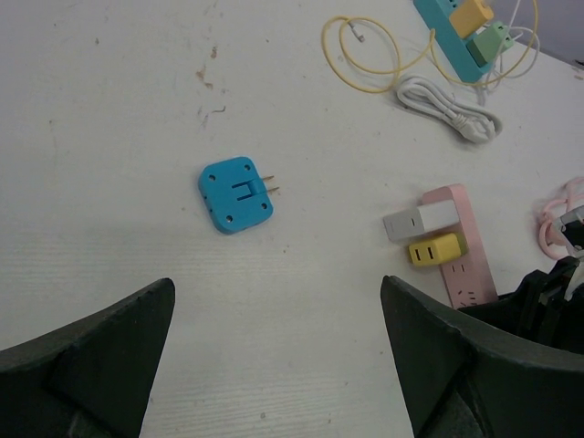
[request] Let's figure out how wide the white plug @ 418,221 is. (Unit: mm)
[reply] 31 millimetres
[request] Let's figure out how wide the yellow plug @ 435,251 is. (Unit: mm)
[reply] 30 millimetres
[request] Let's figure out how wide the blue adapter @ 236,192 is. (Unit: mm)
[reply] 58 millimetres
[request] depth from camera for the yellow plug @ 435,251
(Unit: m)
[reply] 0.364 metres
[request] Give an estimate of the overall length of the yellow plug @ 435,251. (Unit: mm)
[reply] 62 millimetres
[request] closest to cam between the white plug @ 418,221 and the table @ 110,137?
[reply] the table
